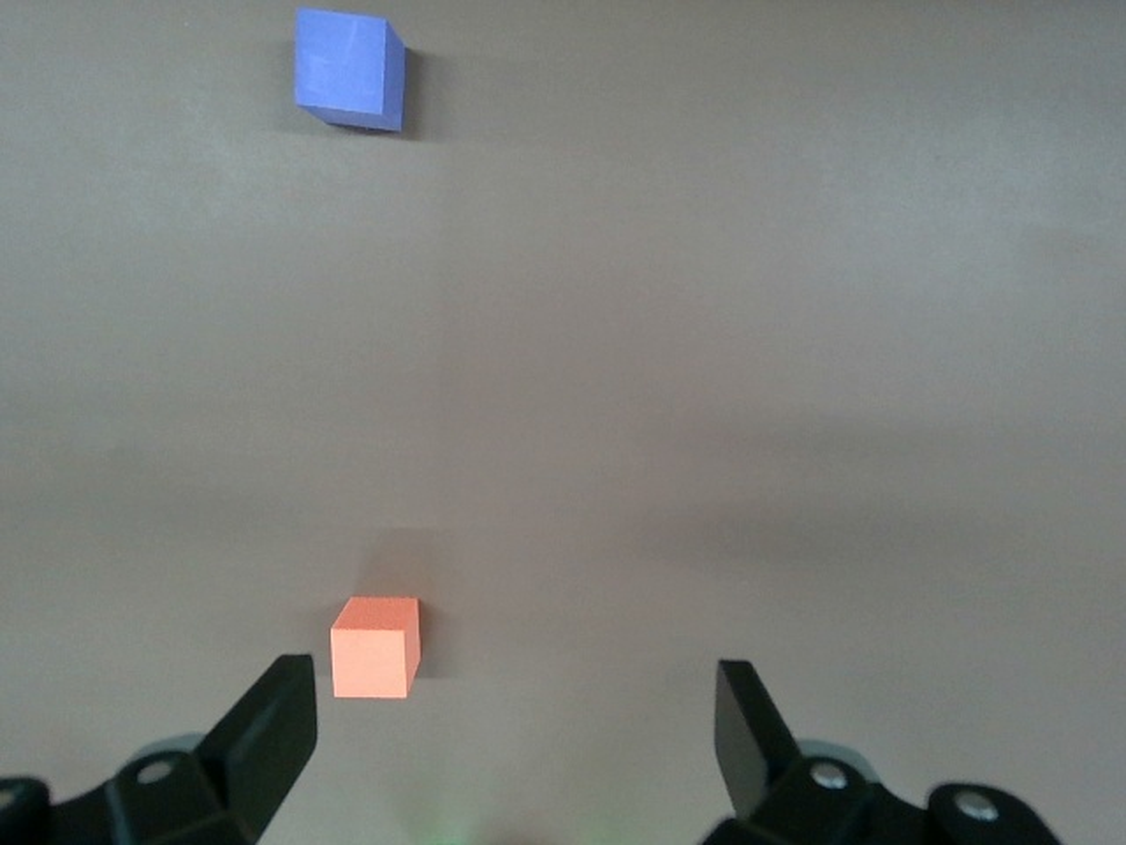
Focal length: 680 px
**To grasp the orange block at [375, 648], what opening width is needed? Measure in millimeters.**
about 76 millimeters

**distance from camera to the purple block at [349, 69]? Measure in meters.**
about 0.455 meters

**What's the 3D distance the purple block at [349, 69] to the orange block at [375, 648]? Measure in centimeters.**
about 43.3 centimeters

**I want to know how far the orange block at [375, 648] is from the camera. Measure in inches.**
about 21.8 inches

